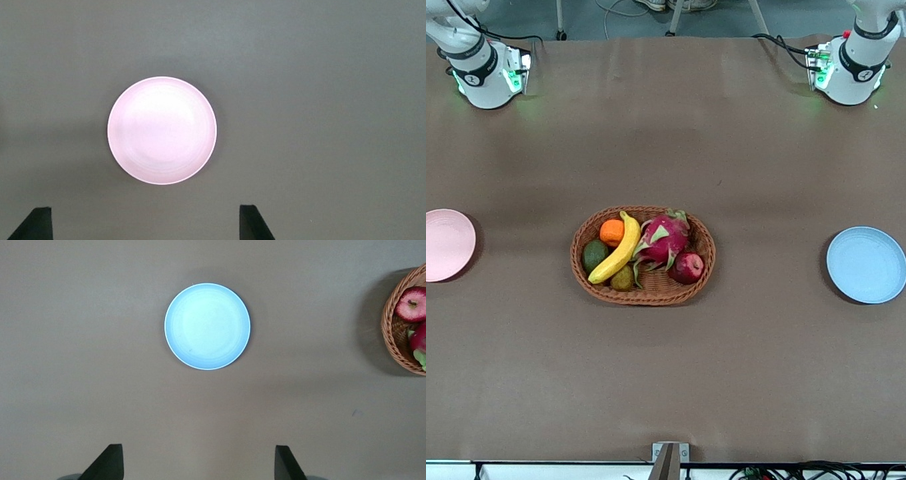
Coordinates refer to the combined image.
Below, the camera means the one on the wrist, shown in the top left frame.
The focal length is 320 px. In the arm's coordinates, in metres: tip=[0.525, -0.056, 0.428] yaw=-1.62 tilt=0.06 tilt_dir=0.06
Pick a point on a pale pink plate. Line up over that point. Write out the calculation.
Pale pink plate: pixel (162, 129)
Going straight down, the gripper lands at: (160, 114)
Gap right in the image: about 0.004 m
Gap up in the image: about -0.028 m
Image right, in the arm's axes = (cos(yaw), sin(yaw)) = (cos(-1.62), sin(-1.62)) = (-0.049, -0.999)
Image up, in the arm's axes = (-sin(yaw), cos(yaw)) = (0.999, -0.049)
Move = gap right * image right + gap up * image up = 0.004 * (-0.049, -0.999) + (-0.028) * (0.999, -0.049) = (-0.028, -0.003) m
Goal = tip + move = (0.525, -0.056) + (-0.028, -0.003) = (0.497, -0.059) m
Distance to move = sqrt((-0.028)^2 + (-0.003)^2) = 0.028 m
Lined up already (within 0.02 m)? 0.028 >= 0.02, so no
